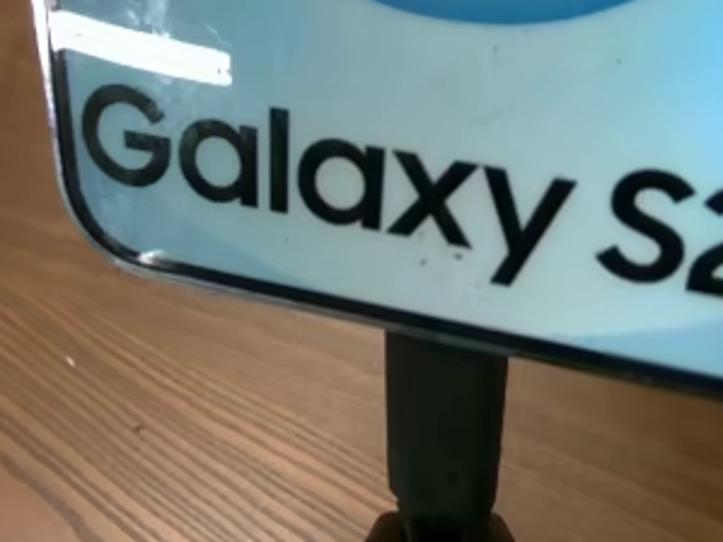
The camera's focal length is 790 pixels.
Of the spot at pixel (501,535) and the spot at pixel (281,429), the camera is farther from the spot at pixel (281,429).
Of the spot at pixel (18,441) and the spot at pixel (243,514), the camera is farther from the spot at pixel (18,441).
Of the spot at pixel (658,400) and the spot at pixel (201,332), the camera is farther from the spot at pixel (201,332).
